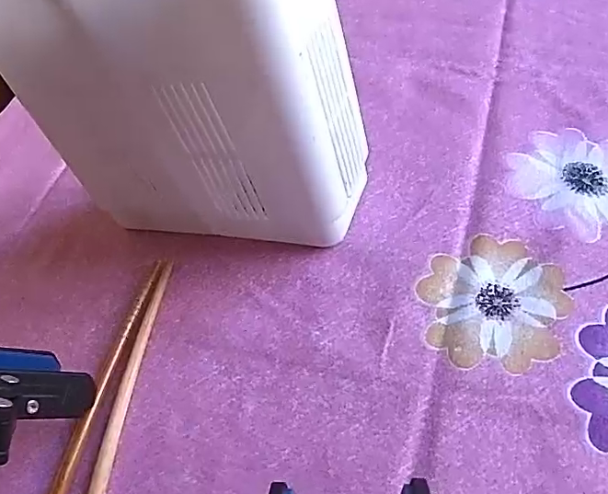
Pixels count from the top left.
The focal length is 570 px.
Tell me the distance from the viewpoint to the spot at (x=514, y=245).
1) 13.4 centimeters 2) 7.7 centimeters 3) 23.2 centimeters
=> 3)
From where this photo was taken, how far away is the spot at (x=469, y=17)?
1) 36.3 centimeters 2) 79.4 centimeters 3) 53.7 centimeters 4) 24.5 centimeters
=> 1)
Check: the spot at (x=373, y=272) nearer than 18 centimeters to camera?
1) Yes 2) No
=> 2)
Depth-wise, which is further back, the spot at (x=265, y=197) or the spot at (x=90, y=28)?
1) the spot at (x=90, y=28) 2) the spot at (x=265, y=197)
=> 2)
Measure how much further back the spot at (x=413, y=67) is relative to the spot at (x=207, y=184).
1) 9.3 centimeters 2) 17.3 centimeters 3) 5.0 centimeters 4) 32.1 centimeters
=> 1)
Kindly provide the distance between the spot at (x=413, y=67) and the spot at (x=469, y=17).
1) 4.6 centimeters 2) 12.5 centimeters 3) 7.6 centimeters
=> 3)
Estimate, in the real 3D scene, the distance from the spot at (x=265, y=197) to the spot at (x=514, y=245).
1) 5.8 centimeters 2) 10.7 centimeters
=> 2)
